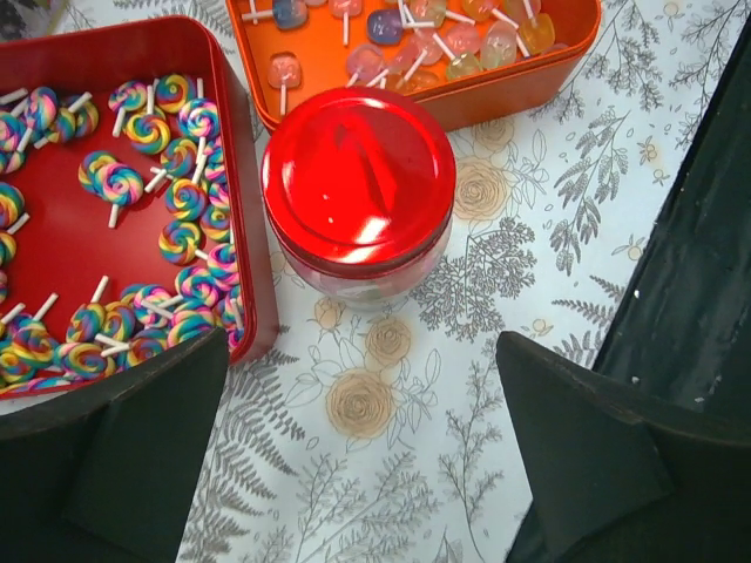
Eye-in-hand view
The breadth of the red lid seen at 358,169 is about 6.0 cm.
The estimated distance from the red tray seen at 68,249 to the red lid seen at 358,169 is 23.1 cm.
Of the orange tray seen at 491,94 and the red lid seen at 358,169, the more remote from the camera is the orange tray.
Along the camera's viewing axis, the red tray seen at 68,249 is 28.2 cm out.
